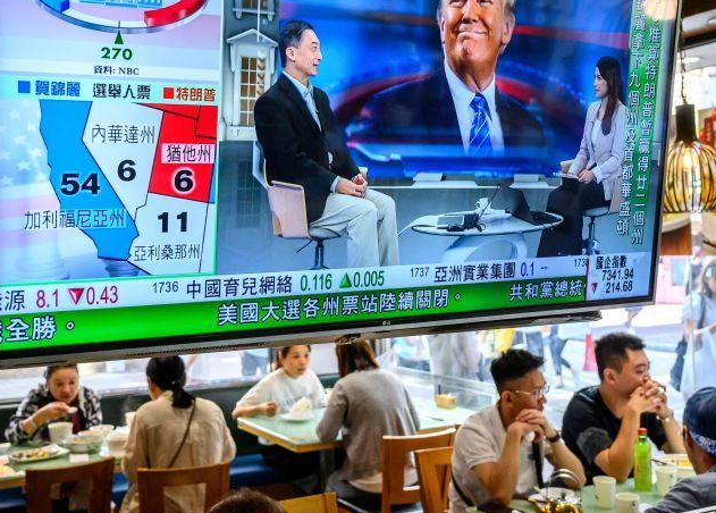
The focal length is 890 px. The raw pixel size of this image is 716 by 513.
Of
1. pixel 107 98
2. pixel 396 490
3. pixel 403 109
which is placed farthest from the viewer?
pixel 396 490

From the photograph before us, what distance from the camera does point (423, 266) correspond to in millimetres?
2185

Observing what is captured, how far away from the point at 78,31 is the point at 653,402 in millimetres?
3481

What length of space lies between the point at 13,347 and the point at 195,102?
0.61m

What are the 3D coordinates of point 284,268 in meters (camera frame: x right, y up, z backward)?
(-0.17, -0.03, -1.99)

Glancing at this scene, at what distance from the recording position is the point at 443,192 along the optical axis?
7.22 ft

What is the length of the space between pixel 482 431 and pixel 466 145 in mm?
2074

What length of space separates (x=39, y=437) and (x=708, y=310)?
464cm

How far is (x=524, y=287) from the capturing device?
2350mm

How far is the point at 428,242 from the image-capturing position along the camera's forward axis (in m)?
2.19

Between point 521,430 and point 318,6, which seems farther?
point 521,430

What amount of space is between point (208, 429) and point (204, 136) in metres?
3.11

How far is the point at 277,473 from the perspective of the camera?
21.1 feet

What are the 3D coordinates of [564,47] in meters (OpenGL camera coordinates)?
(0.55, 0.56, -2.37)

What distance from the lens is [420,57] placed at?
215 cm

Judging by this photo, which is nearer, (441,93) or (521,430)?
(441,93)

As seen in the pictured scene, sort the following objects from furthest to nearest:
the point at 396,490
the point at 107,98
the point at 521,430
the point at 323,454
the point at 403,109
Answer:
the point at 323,454 → the point at 396,490 → the point at 521,430 → the point at 403,109 → the point at 107,98

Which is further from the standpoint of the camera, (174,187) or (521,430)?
(521,430)

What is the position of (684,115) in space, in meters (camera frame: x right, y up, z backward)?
(1.49, 0.65, -4.07)

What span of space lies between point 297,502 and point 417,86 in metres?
1.97

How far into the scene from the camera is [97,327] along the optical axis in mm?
1786

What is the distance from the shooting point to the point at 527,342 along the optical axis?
8.54 m

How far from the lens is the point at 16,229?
1691 millimetres
